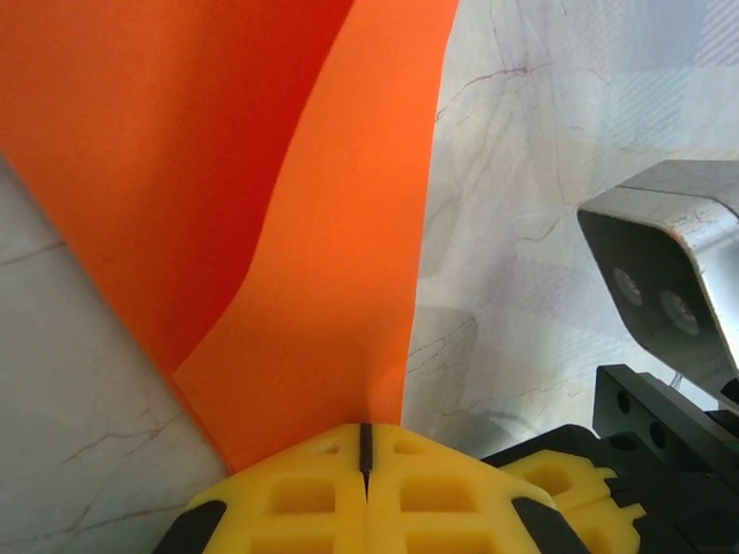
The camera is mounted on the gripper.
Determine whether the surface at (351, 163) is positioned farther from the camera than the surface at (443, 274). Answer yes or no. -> no
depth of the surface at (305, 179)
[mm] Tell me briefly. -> The surface at (305, 179) sits about 66 millimetres away.
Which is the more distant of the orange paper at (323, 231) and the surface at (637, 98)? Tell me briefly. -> The surface at (637, 98) sits farther back.
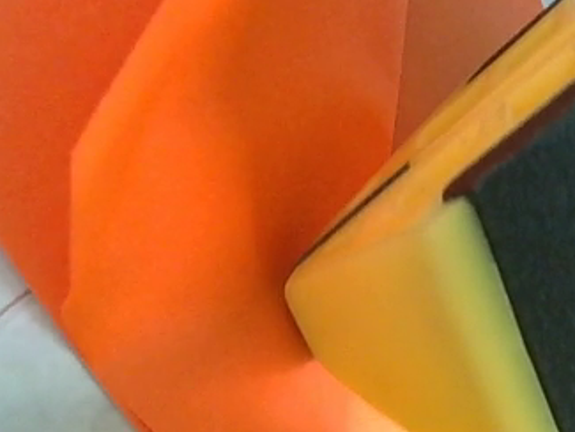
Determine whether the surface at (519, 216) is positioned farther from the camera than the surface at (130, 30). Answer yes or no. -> no
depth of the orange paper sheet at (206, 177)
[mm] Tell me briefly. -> The orange paper sheet at (206, 177) sits about 85 millimetres away.
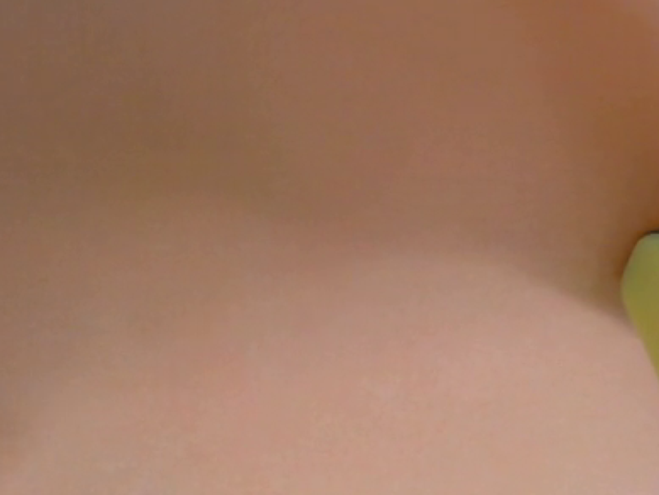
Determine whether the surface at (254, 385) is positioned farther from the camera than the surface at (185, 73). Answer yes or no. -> yes
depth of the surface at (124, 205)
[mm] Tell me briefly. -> The surface at (124, 205) sits about 112 millimetres away.
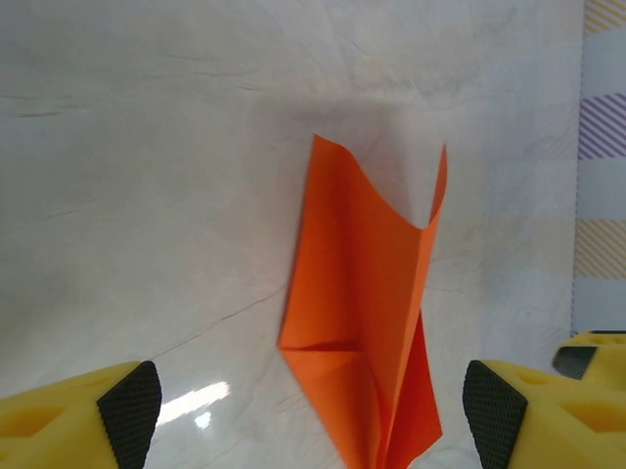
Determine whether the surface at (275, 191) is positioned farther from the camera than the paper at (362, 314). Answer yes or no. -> no
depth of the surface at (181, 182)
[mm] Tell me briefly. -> The surface at (181, 182) sits about 131 millimetres away.
